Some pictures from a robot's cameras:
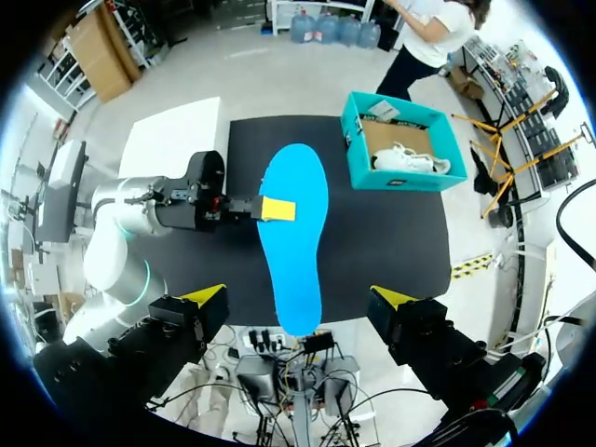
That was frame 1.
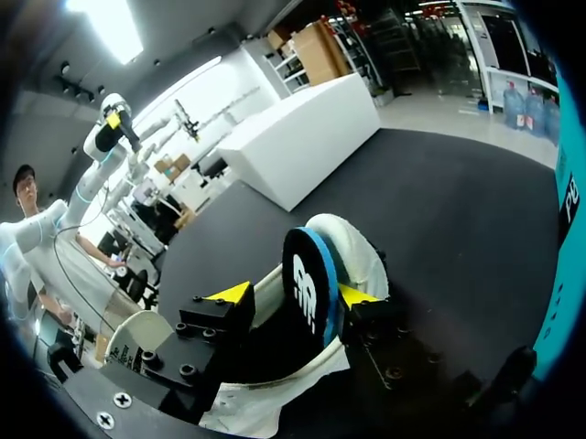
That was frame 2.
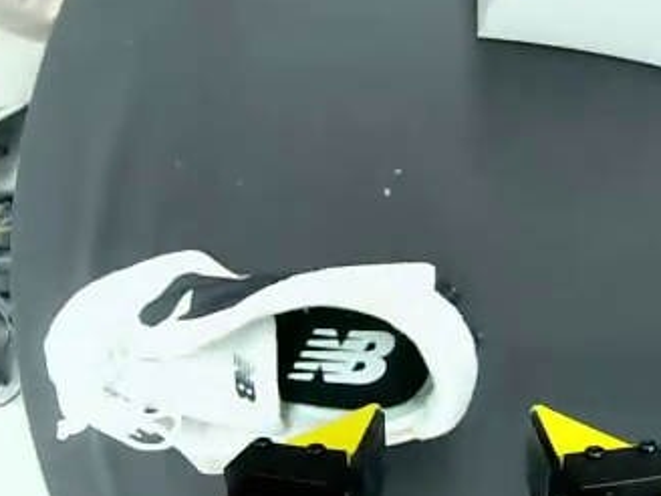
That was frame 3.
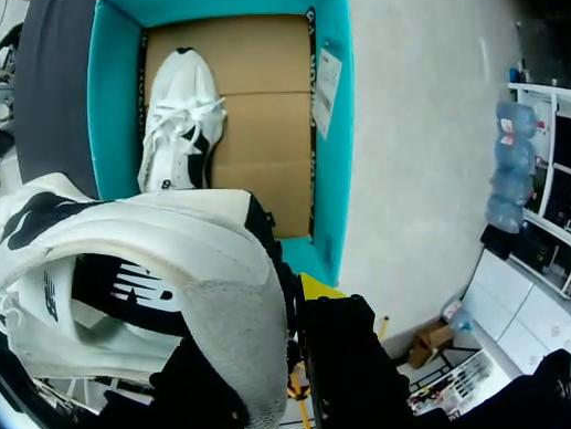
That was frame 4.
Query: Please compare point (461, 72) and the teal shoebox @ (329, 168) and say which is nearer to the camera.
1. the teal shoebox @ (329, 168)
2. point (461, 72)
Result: 1
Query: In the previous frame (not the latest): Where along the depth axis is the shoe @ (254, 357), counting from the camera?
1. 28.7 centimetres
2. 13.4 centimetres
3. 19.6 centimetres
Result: 3
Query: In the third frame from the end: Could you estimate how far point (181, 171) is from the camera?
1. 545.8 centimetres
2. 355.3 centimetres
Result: 2
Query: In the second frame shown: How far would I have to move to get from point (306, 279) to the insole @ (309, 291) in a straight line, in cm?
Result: 0.7 centimetres
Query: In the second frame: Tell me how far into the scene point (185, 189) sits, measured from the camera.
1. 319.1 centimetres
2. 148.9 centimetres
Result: 1
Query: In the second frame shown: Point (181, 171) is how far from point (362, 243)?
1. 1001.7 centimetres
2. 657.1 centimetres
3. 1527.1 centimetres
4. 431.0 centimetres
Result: 4
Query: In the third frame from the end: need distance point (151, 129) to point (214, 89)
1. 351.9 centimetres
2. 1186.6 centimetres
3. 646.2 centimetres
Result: 1
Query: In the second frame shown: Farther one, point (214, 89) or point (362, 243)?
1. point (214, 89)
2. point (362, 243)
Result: 1
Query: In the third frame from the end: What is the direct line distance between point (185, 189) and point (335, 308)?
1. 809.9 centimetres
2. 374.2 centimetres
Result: 2
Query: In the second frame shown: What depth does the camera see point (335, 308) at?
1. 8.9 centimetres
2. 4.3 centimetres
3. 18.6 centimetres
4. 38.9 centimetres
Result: 1
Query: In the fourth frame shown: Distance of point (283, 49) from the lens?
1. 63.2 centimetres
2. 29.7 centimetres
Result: 2
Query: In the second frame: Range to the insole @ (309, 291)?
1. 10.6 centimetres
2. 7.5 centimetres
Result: 1
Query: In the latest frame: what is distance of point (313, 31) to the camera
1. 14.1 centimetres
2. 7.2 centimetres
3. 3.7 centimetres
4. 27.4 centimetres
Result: 4
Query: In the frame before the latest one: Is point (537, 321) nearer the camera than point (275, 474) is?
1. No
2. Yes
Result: 1
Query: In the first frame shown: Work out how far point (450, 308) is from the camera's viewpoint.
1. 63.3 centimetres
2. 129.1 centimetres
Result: 2
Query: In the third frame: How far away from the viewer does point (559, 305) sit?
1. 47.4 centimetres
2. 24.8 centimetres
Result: 2
